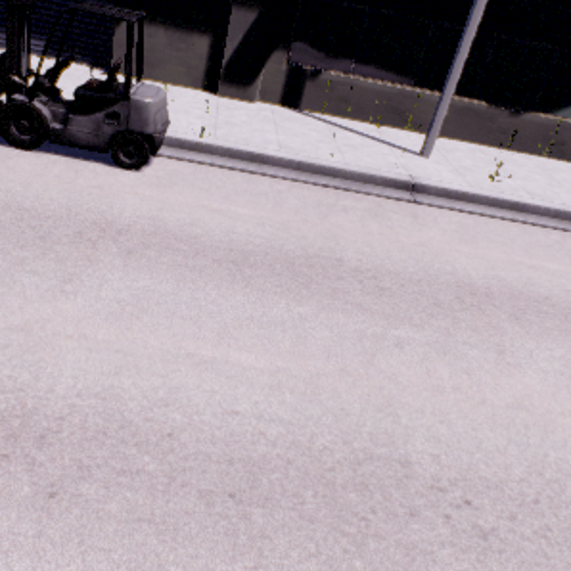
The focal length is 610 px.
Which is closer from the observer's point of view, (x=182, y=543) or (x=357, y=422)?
(x=182, y=543)

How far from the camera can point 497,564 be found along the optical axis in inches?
182

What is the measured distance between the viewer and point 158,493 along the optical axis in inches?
171

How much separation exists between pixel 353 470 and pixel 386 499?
34 cm

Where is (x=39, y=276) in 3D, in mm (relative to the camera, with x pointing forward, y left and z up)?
(6419, 2684, 89)

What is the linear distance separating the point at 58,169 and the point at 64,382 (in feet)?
16.4

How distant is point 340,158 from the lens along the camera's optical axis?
39.2 feet

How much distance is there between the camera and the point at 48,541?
150 inches

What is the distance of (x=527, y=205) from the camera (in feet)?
39.6

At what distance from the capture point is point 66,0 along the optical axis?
13.3m

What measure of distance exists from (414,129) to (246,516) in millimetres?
12537

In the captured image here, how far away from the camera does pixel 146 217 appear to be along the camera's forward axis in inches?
328

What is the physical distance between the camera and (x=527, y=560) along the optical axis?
473cm

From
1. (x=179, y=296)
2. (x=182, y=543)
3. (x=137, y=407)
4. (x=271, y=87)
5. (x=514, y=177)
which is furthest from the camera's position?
(x=271, y=87)

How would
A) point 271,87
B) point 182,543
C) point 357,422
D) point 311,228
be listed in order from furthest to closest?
point 271,87 > point 311,228 > point 357,422 > point 182,543

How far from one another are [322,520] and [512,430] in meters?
2.48

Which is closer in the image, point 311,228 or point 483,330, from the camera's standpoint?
point 483,330

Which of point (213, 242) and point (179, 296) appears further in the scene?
point (213, 242)

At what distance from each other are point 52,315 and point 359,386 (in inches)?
123

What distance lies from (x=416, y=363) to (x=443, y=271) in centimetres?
267

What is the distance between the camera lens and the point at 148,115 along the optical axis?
9.27 meters

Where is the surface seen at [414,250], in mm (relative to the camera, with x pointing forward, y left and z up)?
(9501, -1905, 523)

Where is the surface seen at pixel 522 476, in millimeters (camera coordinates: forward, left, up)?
(5556, -2037, -1673)
